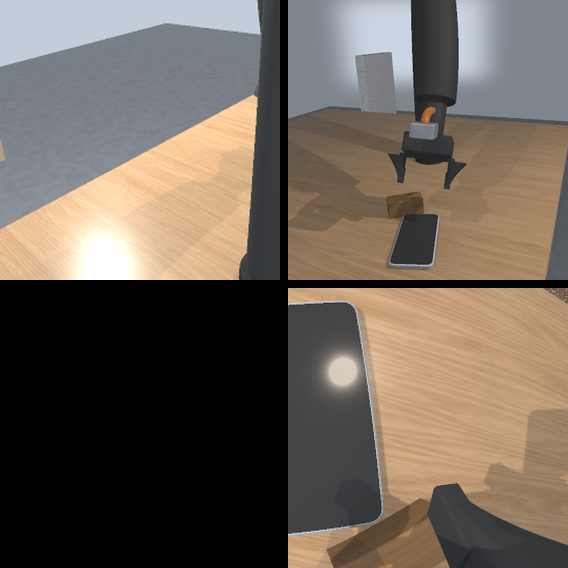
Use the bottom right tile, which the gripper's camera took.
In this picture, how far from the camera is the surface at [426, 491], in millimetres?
Its depth is about 199 mm.

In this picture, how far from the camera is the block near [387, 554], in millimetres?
Its depth is about 150 mm.

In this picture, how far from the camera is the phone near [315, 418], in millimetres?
Its depth is about 160 mm.

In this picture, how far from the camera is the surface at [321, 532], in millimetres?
Its depth is about 160 mm.

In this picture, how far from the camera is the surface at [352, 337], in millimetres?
Its depth is about 173 mm.

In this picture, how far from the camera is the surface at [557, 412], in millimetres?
Its depth is about 268 mm.

